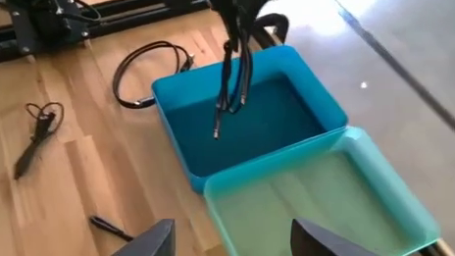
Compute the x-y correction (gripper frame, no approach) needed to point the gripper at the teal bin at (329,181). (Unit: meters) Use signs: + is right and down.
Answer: 0.180, 0.127
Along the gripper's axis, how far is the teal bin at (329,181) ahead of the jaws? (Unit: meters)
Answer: 0.365
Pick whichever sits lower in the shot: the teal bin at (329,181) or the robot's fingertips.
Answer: the robot's fingertips
